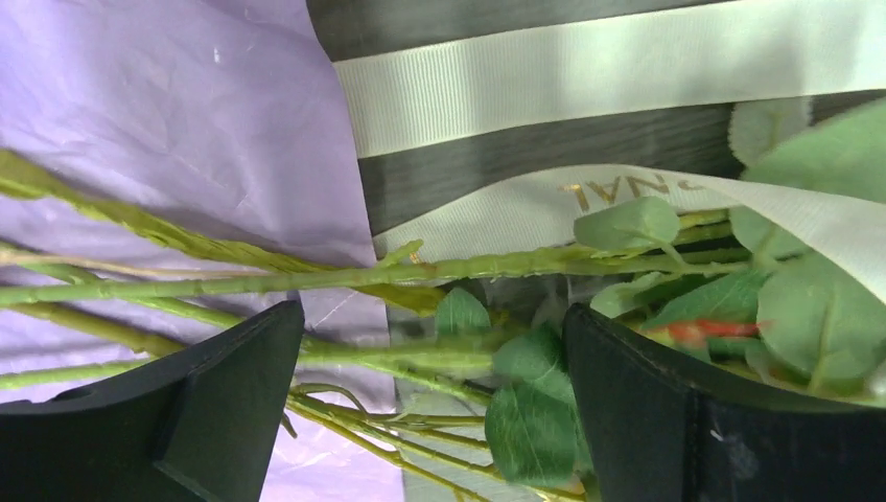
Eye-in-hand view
in this photo, which way does the purple paper at (173,98) have to slide to end up at the green stem at (31,379): right or left? left
Answer farther or closer: relative to the camera, which way must the green stem at (31,379) move to reach the purple paper at (173,98)? closer
